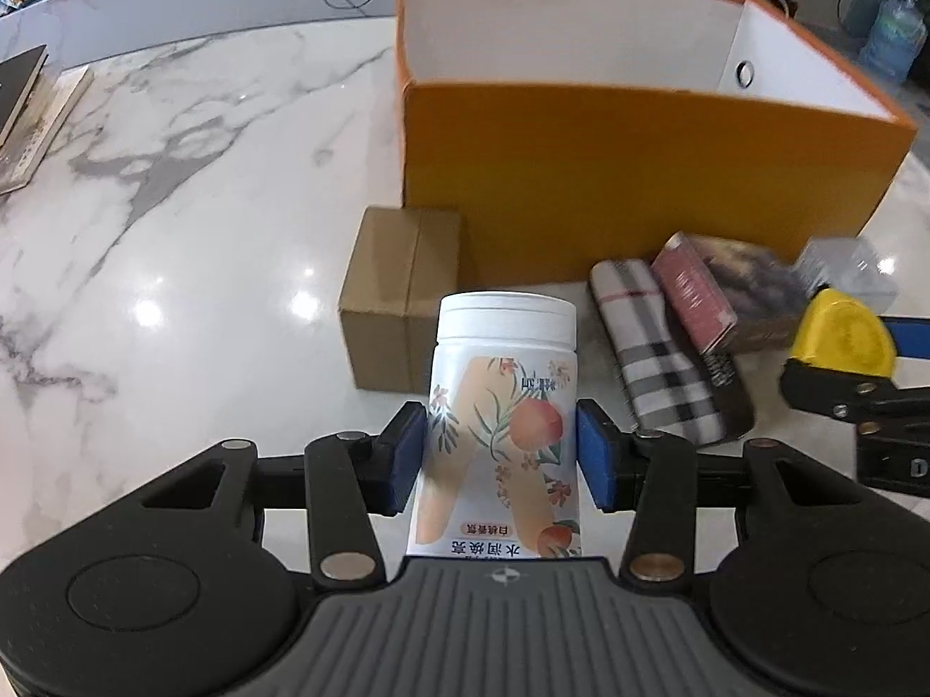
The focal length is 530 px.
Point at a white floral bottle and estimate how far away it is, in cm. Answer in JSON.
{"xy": [503, 409], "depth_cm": 13.3}
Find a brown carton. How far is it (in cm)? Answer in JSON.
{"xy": [396, 302], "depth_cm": 18.8}
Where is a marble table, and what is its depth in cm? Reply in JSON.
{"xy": [185, 241], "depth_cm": 27.5}
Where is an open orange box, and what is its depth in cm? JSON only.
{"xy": [641, 169], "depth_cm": 22.6}
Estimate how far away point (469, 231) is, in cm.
23.8
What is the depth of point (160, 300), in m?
0.245
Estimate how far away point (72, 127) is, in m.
0.354
